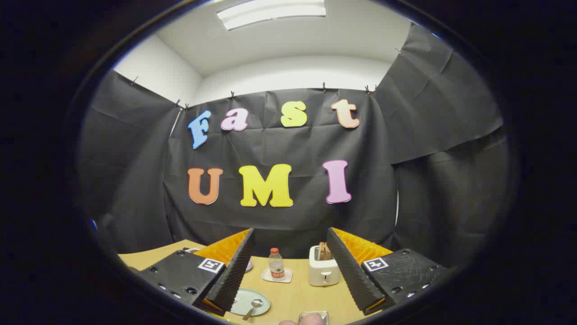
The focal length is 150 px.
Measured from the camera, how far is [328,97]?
3.351 ft

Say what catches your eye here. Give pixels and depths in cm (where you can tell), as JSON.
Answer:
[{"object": "white coaster", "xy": [286, 277]}, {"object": "tan table", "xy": [293, 298]}, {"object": "pale green plate", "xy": [263, 306]}, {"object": "fork", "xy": [236, 299]}, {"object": "white toaster", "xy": [323, 271], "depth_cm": 35.9}, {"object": "wire cutlery holder", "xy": [325, 317]}]

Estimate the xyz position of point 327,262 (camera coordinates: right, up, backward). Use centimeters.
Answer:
(12.6, -40.5, -40.3)

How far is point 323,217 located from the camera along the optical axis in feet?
2.645

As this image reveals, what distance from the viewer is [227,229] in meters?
0.809

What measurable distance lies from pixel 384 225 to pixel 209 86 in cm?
228.5

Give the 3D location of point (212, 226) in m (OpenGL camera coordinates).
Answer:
(-0.558, -0.488, -0.812)

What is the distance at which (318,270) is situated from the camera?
14.42 inches

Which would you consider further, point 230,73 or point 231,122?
point 230,73

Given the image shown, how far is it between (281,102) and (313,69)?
0.684 metres

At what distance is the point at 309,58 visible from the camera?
1.235 metres

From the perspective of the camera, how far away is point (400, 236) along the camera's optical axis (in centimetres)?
57.1

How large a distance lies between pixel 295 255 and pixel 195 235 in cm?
76.3

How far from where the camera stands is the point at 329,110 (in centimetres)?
98.3

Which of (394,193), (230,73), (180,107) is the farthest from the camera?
(230,73)

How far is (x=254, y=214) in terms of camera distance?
33.04 inches

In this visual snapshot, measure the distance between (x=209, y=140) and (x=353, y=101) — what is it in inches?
45.60

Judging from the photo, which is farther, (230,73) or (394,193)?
(230,73)
